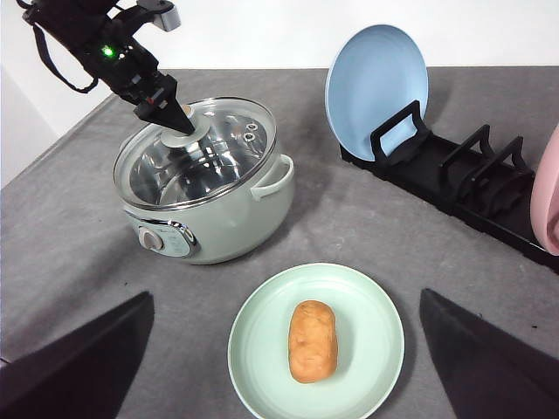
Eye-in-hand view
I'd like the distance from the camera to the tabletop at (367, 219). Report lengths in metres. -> 0.581 metres
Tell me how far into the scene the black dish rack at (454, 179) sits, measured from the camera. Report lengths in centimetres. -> 57.6 centimetres
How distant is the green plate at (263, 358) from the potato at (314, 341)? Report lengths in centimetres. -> 8.2 centimetres
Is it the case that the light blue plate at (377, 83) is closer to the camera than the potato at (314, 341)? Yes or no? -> no
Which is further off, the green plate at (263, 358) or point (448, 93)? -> point (448, 93)
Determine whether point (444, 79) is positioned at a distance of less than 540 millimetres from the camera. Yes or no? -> no
